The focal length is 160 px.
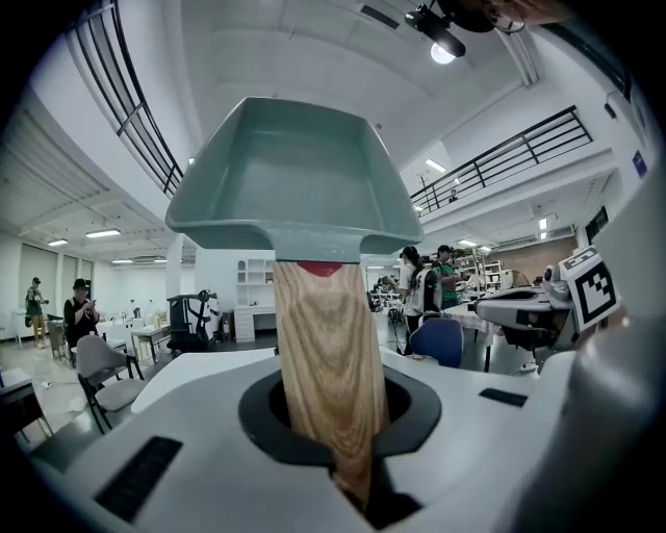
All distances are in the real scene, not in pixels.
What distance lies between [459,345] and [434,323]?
297mm

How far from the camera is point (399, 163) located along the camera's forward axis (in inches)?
172.93

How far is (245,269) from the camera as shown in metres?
3.501

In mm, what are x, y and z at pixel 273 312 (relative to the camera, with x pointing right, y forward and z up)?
(-1341, 3407, -1040)

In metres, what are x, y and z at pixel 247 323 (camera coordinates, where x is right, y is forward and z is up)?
(-1.821, 3.046, -1.202)

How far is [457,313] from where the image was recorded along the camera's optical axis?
1387 millimetres

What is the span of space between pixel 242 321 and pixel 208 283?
4.231ft

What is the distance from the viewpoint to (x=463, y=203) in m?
2.634

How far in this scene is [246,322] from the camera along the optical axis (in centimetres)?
303.5

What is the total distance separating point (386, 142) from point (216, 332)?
22.173ft

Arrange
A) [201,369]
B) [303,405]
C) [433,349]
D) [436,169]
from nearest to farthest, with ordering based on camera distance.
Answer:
[303,405] → [201,369] → [433,349] → [436,169]

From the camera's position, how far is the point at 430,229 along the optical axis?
3572 mm

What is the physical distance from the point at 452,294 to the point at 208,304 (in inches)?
167.99

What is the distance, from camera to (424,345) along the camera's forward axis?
1.040 m

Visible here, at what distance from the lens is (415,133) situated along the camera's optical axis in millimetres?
3343

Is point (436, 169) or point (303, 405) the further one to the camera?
point (436, 169)

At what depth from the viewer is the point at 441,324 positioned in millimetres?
1026

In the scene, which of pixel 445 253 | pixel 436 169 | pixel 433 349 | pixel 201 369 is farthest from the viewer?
pixel 436 169

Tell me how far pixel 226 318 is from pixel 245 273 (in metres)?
1.121

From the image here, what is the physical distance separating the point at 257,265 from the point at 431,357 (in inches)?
149.29

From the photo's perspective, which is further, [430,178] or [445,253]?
[430,178]

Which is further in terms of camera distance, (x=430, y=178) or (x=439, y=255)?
(x=430, y=178)

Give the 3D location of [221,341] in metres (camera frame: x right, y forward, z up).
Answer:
(-2.381, 2.789, -1.606)
